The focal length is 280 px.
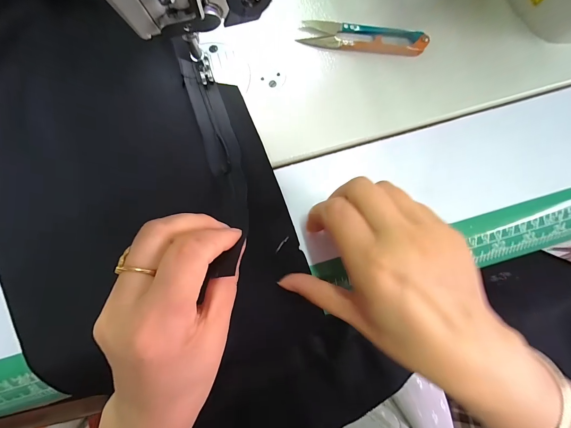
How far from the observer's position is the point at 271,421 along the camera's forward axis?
0.939 ft

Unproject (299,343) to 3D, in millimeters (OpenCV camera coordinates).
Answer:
(16, 148, 318)

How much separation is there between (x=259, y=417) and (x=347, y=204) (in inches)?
10.08

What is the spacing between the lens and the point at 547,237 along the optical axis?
218 mm

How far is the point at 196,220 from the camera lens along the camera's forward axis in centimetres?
15.7

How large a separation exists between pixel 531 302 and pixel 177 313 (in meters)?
0.597

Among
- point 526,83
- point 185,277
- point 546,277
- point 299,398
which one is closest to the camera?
point 185,277

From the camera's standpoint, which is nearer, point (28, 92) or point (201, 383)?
point (201, 383)

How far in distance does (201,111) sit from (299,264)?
139mm

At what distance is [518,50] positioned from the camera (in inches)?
8.99

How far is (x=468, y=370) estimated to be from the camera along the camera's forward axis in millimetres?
143

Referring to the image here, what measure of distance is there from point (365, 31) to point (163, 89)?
0.551 feet

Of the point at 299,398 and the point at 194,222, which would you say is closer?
the point at 194,222

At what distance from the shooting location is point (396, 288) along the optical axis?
0.143 m

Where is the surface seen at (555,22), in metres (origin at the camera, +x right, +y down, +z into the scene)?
(0.210, -0.149, 0.216)

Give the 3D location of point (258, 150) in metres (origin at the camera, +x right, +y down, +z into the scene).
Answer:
(-0.021, -0.049, 0.212)

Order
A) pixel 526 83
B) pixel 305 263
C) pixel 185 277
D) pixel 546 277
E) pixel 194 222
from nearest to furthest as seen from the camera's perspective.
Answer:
pixel 185 277
pixel 194 222
pixel 305 263
pixel 526 83
pixel 546 277

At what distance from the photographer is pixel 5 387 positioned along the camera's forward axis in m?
0.193

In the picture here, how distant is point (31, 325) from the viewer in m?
0.200

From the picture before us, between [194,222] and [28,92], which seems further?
[28,92]

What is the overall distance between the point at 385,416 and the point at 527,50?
375 mm

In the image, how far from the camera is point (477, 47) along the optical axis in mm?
228

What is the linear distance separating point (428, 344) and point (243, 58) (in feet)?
0.790
